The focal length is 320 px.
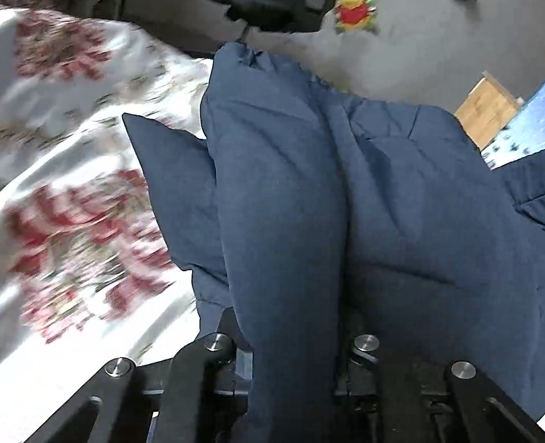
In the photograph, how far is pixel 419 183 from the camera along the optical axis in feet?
0.46

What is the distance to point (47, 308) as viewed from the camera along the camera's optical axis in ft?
0.63

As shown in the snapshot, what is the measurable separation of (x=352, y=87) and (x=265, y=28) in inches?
47.96

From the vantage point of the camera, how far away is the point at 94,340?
194 millimetres

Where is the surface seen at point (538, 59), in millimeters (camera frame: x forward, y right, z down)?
(1760, 2267, -1331)

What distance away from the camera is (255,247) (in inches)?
3.40

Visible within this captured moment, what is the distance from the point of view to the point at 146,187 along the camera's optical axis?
0.30 metres

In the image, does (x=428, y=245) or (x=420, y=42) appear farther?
(x=420, y=42)

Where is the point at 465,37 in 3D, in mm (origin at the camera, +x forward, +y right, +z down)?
(1676, 1346, -1265)

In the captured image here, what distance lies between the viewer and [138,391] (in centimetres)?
6.7

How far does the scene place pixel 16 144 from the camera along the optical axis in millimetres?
220

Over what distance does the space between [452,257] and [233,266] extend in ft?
0.33

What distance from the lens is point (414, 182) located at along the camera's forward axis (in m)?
0.14

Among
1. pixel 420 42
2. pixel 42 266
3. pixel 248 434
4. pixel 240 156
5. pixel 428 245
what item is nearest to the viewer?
pixel 248 434

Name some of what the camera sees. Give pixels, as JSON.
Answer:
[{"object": "navy jacket", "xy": [392, 220]}]

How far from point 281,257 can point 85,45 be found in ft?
1.32

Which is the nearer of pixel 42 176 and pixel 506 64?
pixel 42 176

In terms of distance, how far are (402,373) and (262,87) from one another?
119mm
